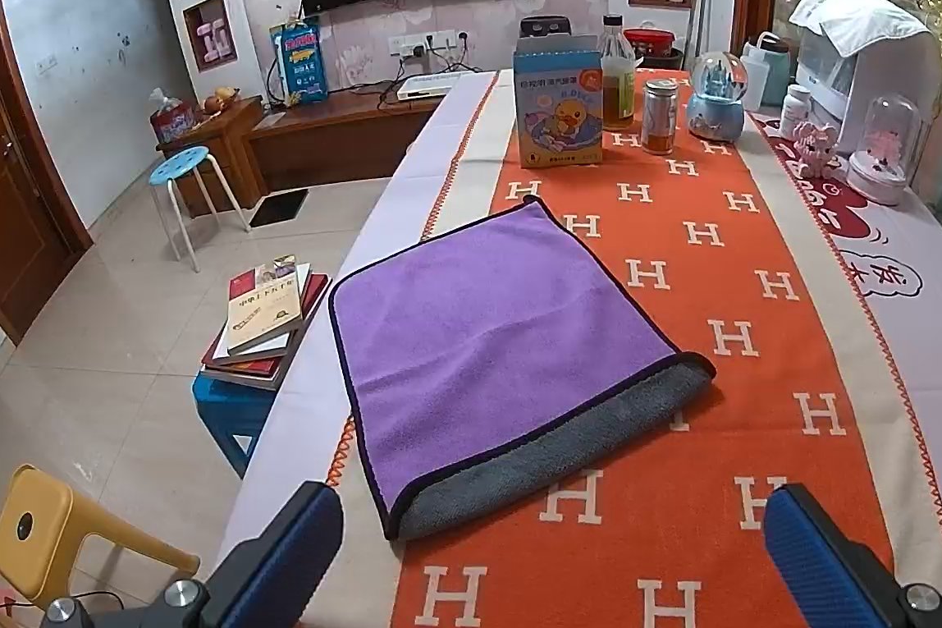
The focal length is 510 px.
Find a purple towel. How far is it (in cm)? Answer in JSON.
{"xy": [498, 360], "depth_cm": 45.7}
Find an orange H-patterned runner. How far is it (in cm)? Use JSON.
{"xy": [625, 583], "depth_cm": 32.0}
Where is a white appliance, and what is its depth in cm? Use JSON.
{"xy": [862, 49], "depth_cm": 58.6}
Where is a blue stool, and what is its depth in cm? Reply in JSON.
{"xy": [188, 160], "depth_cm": 166.9}
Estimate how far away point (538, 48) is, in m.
0.60
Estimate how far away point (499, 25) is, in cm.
204.3
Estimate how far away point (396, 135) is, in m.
2.09
